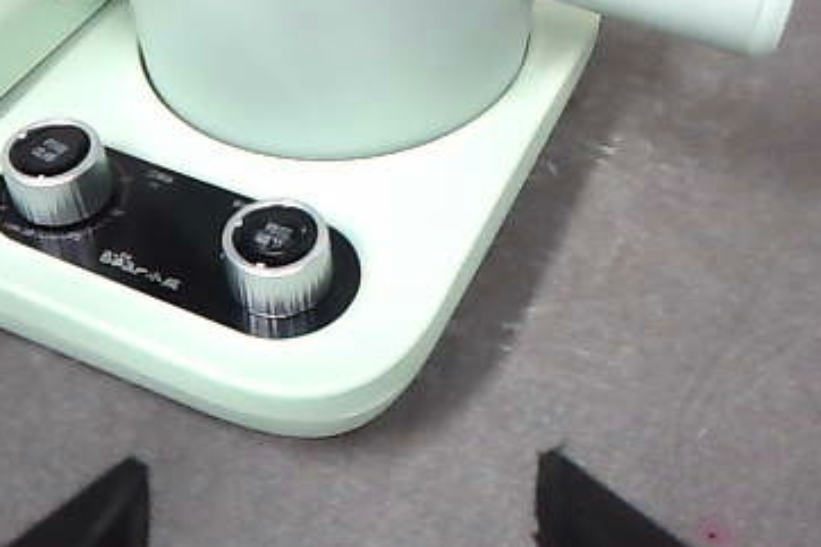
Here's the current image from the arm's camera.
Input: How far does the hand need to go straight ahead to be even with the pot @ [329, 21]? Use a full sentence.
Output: The forward distance from the fingertips along the tool axis to the pot @ [329, 21] is 21.4 centimetres.
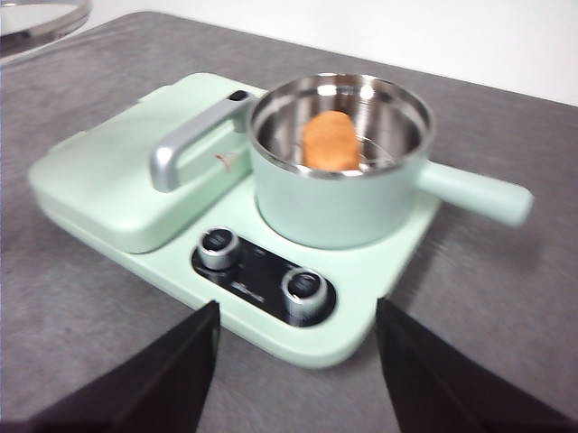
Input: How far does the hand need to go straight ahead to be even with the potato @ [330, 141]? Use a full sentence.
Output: The forward distance from the fingertips along the tool axis to the potato @ [330, 141] is 22.4 centimetres.
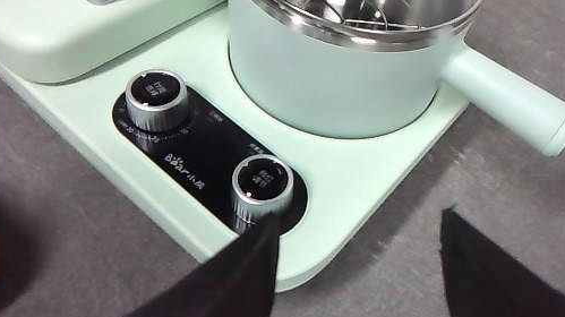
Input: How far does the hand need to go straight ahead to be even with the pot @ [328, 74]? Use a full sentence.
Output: The forward distance from the fingertips along the tool axis to the pot @ [328, 74] is 16.3 centimetres.
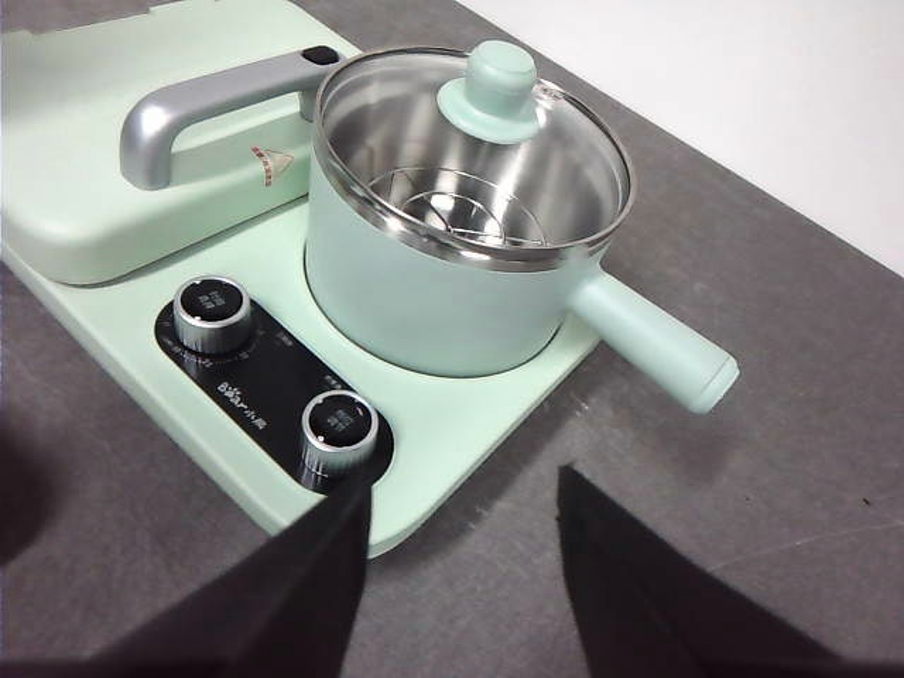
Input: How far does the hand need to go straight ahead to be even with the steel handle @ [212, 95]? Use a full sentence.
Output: The forward distance from the fingertips along the tool axis to the steel handle @ [212, 95] is 22.4 centimetres.
